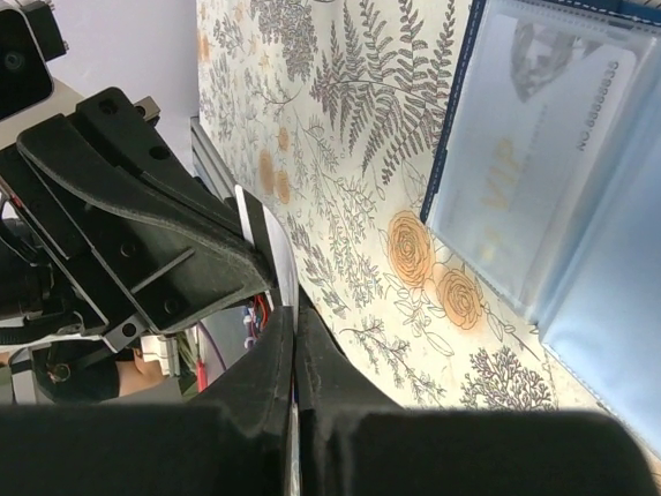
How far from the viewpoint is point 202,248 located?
0.576ft

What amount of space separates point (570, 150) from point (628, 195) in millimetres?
22

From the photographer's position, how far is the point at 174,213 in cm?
17.2

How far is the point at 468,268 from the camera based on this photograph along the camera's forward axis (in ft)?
0.71

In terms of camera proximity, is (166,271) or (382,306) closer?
(166,271)

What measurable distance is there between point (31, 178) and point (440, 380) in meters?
0.21

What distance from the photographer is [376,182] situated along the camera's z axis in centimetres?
27.3

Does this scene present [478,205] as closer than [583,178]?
No

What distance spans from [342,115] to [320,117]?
0.03m

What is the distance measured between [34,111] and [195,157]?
0.48 metres

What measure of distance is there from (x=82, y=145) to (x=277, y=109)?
0.699ft

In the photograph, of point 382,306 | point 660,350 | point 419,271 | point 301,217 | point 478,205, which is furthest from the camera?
point 301,217

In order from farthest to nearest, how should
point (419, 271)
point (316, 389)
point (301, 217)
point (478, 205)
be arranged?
1. point (301, 217)
2. point (419, 271)
3. point (478, 205)
4. point (316, 389)

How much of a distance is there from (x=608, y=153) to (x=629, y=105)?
1.3cm

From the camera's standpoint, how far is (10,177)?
0.19m

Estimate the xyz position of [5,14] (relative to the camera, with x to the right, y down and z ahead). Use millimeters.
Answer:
(-128, -92, 189)

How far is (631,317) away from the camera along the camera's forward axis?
0.14 meters

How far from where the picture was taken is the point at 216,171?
60.3 centimetres

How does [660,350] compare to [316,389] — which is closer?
[316,389]

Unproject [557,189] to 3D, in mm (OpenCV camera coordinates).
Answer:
(70, -18, 158)

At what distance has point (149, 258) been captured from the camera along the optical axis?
204 millimetres

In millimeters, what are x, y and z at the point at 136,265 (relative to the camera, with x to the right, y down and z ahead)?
(-81, 7, 202)

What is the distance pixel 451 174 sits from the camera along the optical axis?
7.91 inches
